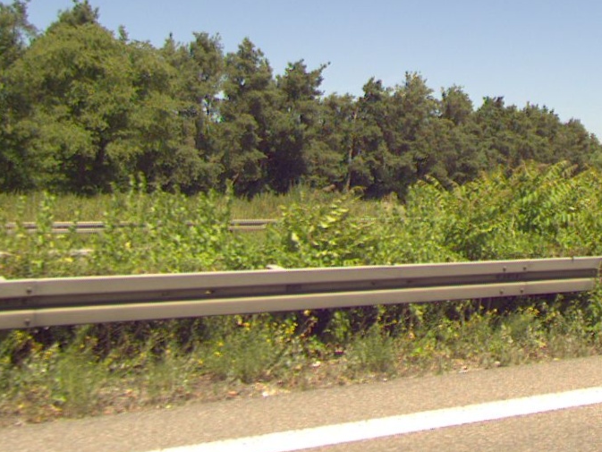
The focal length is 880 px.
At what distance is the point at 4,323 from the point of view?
227 inches

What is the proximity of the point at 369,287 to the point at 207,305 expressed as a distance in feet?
4.33

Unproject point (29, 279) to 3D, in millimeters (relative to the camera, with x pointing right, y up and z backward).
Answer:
(-1705, -319, -5811)

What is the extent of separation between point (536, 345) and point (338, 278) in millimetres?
1833

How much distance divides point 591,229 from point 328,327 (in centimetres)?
271

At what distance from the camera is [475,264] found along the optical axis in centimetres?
724

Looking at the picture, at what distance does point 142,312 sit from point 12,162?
2486 inches

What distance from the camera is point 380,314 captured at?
26.7 ft

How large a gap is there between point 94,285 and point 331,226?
6.20 ft

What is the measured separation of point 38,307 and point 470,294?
366cm

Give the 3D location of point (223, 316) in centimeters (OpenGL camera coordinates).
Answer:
(-56, -63, -665)

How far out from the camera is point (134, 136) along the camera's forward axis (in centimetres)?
6225

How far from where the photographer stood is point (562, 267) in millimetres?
7743

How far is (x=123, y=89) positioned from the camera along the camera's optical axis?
61572mm

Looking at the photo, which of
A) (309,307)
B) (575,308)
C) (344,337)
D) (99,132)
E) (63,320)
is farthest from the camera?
(99,132)

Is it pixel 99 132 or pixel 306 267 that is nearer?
pixel 306 267

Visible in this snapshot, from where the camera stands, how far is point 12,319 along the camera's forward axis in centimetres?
580

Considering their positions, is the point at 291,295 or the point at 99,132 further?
the point at 99,132

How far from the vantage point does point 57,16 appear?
253 feet

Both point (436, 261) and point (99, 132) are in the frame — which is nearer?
point (436, 261)

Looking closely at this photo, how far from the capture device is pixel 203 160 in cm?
7961

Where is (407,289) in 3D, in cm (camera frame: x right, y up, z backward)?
(86, -49, -703)

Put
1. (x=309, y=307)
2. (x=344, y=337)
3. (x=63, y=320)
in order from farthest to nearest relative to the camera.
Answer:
(x=309, y=307) > (x=344, y=337) > (x=63, y=320)
